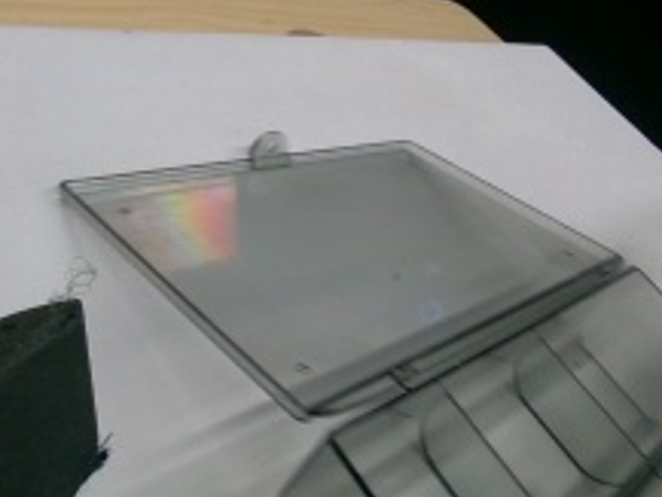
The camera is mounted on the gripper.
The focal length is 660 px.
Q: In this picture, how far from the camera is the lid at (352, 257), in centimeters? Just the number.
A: 26.7
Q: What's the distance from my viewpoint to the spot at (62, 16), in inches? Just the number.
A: 13.1
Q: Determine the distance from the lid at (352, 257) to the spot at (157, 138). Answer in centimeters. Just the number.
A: 9.0
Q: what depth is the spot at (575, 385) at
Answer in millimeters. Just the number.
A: 268
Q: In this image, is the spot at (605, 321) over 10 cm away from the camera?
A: Yes
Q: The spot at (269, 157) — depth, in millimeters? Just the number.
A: 289
